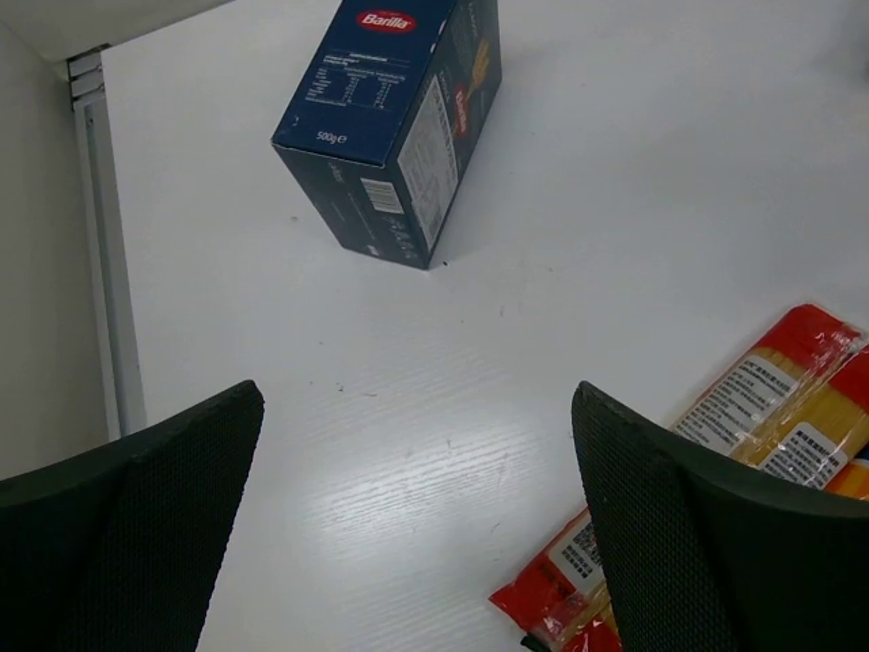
If we only count the gripper's forward direction, how far is the red logo at [378, 21] from the fingertips (centimetres)? -> 27.7 cm.
Do I correct left or right to get aligned with the red logo at [378, 21]? -> Left.
